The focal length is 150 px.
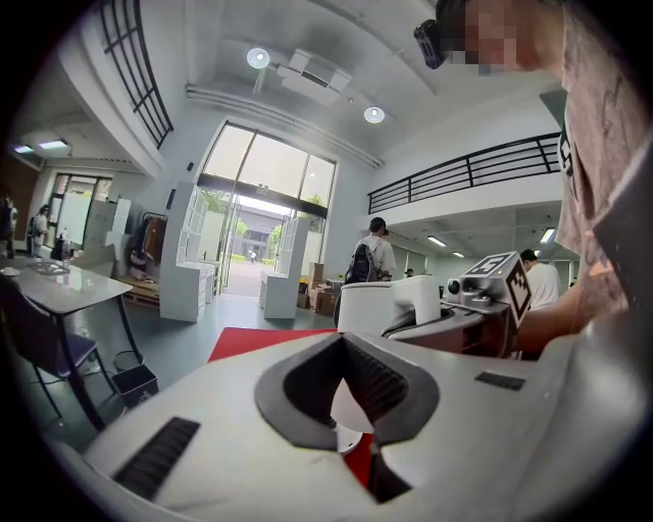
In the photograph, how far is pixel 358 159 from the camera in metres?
3.844

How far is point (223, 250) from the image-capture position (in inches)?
109.58

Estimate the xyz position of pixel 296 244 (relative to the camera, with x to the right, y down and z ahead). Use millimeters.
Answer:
(-557, -222, 2340)

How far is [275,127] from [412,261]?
18.757ft

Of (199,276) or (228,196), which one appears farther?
(228,196)

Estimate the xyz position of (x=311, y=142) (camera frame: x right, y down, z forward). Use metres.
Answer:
(-0.507, -2.851, 3.225)

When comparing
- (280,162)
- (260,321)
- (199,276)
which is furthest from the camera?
(280,162)

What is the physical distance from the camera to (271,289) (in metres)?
2.146

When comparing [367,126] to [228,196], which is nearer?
[228,196]

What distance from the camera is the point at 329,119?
10.219ft

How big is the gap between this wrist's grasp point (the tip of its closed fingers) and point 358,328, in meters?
0.100

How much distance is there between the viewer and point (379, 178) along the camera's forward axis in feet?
12.741

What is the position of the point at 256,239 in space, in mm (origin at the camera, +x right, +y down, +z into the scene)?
(-1688, -433, 3212)

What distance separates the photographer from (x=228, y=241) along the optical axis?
286.7cm

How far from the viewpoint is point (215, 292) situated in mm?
2550

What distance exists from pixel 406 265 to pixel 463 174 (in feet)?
11.448

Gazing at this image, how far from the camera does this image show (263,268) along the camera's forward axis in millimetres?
3297

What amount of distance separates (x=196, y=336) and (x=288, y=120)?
4240 millimetres

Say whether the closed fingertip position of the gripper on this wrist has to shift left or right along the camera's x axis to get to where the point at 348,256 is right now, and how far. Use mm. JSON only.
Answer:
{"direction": "right", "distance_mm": 391}

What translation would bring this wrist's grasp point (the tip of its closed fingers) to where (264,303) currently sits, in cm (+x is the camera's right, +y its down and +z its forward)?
(-100.5, 61.1, 200.6)

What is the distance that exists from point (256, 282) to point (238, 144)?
319.4cm

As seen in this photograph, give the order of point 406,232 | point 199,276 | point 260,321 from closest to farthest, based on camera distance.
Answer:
point 199,276, point 260,321, point 406,232

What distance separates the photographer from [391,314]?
18.0cm

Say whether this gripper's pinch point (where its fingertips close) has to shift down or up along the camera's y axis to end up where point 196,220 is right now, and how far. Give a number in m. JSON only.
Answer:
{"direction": "up", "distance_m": 0.610}

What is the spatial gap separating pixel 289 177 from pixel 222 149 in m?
1.655

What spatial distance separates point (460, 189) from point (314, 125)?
129.92 inches
